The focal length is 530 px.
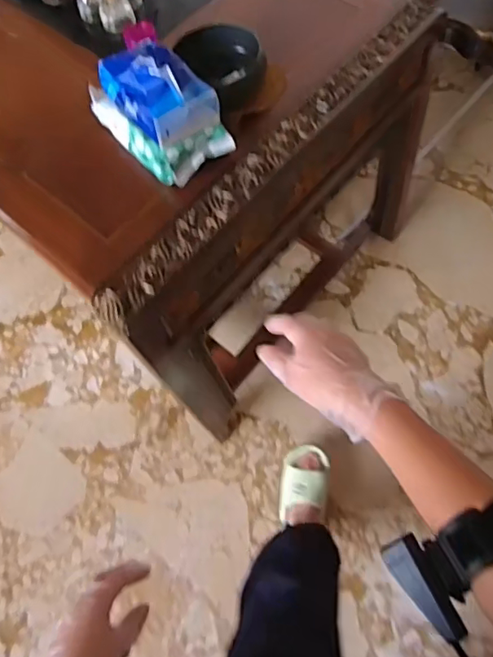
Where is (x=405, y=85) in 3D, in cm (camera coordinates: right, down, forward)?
(30.7, -46.9, 96.8)

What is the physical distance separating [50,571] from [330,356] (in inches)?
46.79

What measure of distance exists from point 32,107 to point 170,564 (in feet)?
3.463

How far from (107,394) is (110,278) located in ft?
2.784

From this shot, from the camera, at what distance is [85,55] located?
0.956m

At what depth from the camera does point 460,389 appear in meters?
1.444

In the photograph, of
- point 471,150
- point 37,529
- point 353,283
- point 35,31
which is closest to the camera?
point 35,31

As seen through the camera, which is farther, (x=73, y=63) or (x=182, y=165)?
(x=73, y=63)

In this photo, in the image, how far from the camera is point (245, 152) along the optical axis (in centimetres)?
80.9

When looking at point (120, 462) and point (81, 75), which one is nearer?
point (81, 75)

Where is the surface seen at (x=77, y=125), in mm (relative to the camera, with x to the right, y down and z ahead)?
(-310, -377, 944)

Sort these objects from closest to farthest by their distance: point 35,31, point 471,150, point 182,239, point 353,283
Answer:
1. point 182,239
2. point 35,31
3. point 353,283
4. point 471,150

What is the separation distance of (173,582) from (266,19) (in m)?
1.265

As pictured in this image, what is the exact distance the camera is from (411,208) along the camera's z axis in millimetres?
1639

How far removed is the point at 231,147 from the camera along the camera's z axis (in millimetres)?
784

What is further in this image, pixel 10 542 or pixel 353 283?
pixel 353 283

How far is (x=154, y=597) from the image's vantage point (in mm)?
1331

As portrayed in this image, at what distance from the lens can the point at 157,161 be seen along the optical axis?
2.490 feet

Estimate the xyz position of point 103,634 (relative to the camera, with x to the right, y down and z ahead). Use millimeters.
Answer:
(-132, 279, 544)

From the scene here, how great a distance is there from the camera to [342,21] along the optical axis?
0.987 meters

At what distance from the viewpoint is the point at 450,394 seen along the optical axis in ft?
4.730

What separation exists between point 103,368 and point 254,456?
502 millimetres

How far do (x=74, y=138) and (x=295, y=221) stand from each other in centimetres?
43.2
